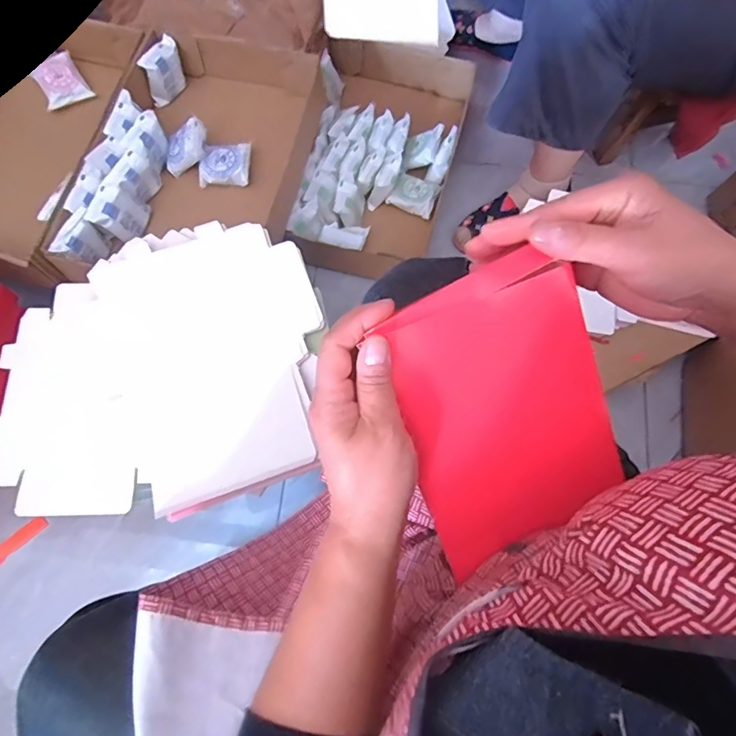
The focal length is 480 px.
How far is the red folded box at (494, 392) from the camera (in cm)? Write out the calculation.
Endpoints: (462, 277), (545, 529)
Physical size ≈ 16.9 cm
Apparent size = √((545 - 462)² + (529 - 277)²) = 265 px
Distance from the camera = focal length · physical size / apparent size = 480 · 16.9 / 265 = 30.6 cm
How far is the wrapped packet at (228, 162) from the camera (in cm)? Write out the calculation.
Endpoints: (198, 166), (250, 166)
Physical size ≈ 8.7 cm
Apparent size = 250 - 198 = 52 px
Distance from the camera = focal length · physical size / apparent size = 480 · 8.7 / 52 = 80.3 cm
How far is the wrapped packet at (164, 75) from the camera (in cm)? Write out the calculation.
Endpoints: (151, 45), (175, 98)
Physical size ≈ 10.2 cm
Apparent size = √((175 - 151)² + (98 - 45)²) = 58 px
Distance from the camera = focal length · physical size / apparent size = 480 · 10.2 / 58 = 84.4 cm
